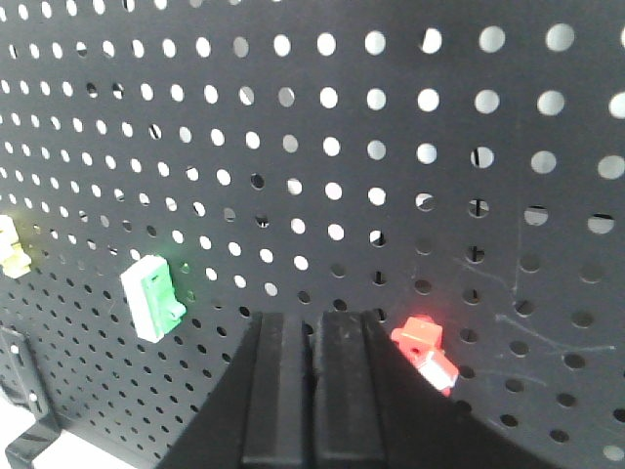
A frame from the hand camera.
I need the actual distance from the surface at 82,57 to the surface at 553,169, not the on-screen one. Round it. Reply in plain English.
Between the surface at 82,57 and the surface at 553,169, the distance is 7 in.
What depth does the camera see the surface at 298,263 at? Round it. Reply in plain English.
The camera is separated from the surface at 298,263 by 8 in.
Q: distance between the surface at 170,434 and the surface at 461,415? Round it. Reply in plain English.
The actual distance between the surface at 170,434 and the surface at 461,415 is close to 11 in.
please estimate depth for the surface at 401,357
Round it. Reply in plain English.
The distance between the camera and the surface at 401,357 comes out to 4 in.
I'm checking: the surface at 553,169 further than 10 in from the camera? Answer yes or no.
no
